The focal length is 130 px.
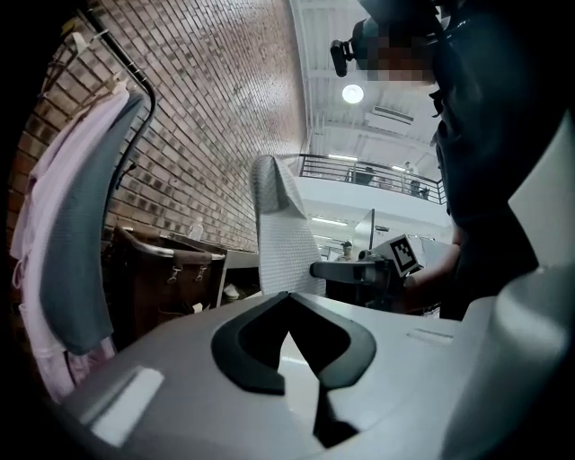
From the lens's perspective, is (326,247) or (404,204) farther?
(326,247)

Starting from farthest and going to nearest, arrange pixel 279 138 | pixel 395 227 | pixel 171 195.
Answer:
pixel 395 227 > pixel 279 138 > pixel 171 195

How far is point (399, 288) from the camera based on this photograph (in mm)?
172

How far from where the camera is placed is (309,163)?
3.61 metres

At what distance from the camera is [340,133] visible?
4.12m

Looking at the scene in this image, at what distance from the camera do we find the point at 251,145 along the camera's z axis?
1293 millimetres

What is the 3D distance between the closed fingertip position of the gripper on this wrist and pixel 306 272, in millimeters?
104

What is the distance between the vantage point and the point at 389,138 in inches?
143.76

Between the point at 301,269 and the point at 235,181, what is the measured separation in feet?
4.07

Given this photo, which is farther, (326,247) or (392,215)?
(326,247)

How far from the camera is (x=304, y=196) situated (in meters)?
3.21

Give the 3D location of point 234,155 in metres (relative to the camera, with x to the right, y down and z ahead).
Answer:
(-0.473, -0.662, 1.101)

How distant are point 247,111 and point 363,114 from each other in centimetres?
443.4

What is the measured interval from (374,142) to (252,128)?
16.214 feet

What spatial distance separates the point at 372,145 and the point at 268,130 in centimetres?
458.7

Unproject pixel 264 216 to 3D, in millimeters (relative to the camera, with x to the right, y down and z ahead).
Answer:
(-32, -18, 189)

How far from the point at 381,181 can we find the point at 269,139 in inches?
124.82

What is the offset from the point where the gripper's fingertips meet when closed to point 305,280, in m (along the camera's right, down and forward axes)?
(0.020, 0.028, 0.094)

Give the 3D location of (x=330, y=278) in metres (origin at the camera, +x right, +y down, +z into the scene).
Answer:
(0.068, 0.079, 0.204)

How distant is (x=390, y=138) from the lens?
363.4 centimetres

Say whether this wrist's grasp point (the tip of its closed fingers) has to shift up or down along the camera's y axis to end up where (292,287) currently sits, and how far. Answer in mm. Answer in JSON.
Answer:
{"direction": "down", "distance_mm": 30}

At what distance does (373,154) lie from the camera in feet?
14.12

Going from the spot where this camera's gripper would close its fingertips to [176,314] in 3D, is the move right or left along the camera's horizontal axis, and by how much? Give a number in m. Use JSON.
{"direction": "left", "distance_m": 0.333}

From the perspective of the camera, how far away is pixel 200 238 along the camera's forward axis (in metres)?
0.91

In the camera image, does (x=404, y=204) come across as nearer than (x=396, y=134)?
Yes

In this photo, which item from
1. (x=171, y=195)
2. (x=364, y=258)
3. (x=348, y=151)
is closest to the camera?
(x=364, y=258)

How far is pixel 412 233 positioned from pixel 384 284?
4.42 metres
